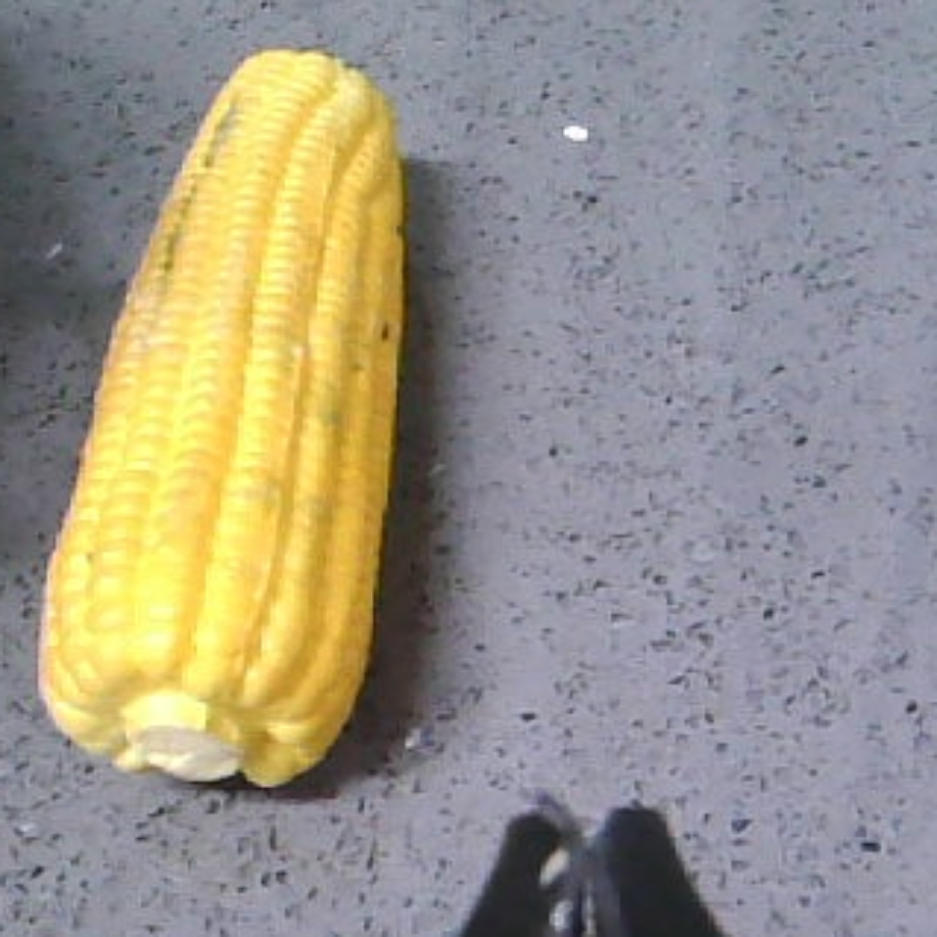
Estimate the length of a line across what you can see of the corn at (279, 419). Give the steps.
Real span ≈ 4.9 cm
Opposite edges: (98, 399), (393, 433)
Span in pixels = √((393 − 98)² + (433 − 399)²) = 297 px
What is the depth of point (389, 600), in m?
0.264
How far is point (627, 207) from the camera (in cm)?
32.3
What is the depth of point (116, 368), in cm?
24.1
